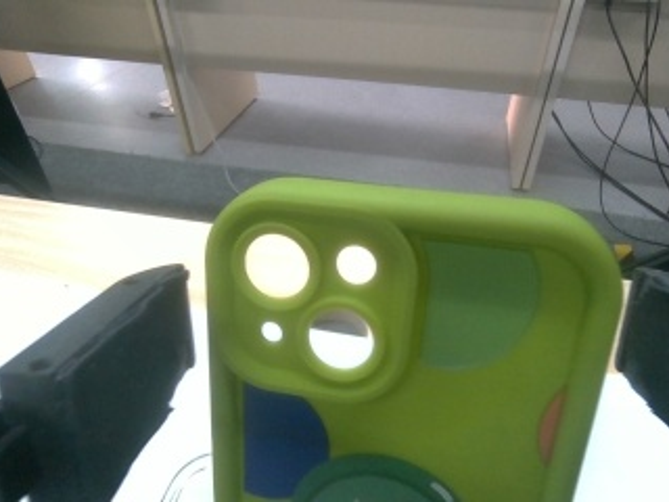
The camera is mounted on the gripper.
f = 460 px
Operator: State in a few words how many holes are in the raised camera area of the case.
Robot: Four holes
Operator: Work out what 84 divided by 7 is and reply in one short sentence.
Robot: 84 divided by 7 is 12.
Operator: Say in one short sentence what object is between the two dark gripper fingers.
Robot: A green phone case is between the two dark gripper fingers.
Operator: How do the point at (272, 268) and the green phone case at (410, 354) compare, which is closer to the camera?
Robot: the green phone case at (410, 354)
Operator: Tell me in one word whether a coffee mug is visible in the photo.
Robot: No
